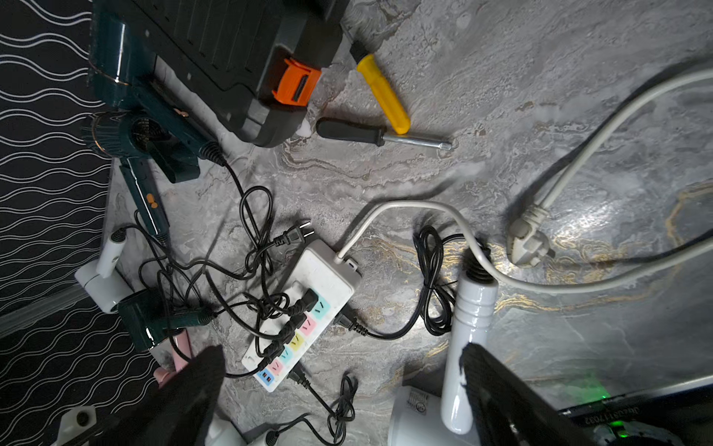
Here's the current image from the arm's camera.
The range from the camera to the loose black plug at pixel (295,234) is 321 millimetres.
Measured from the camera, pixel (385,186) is 270 millimetres away.
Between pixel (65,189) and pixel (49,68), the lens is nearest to pixel (49,68).
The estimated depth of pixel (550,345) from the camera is 247 millimetres.
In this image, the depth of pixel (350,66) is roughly 251 millimetres.
